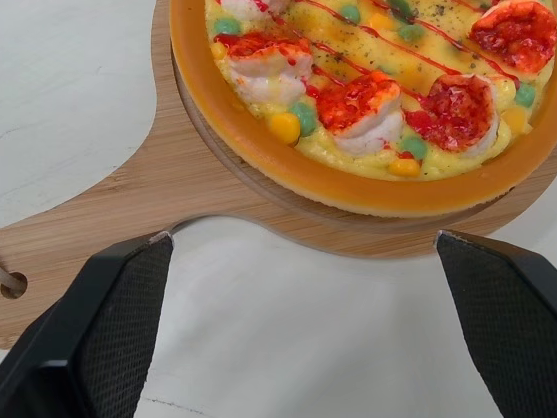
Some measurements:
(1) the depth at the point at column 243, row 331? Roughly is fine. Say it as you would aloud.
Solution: one hundred fifty-four millimetres
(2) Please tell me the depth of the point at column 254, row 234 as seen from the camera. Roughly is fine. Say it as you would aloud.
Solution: one hundred sixty-two millimetres
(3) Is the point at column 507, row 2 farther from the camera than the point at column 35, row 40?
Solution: no
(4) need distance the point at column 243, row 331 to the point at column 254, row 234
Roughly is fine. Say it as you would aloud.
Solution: thirty-nine millimetres
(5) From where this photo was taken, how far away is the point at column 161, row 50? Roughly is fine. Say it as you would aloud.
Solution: one hundred sixty-four millimetres
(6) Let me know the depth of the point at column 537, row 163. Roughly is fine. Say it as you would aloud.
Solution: one hundred forty-five millimetres
